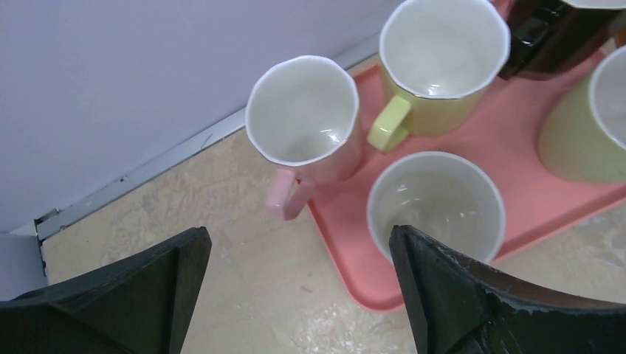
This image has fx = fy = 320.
Report fingertip-to-pink tray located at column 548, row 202 range.
Options: 0.026m | 0.116m | 0.246m | 0.055m
Answer: 0.246m
How far does the TCP still need to travel forward to reach the level of the cup located at column 444, row 36?
Options: 0.242m | 0.165m
Answer: 0.165m
In which lateral direction, left or right, does the cup located at column 444, row 36 sit relative to the gripper?
Options: right | left
Answer: right
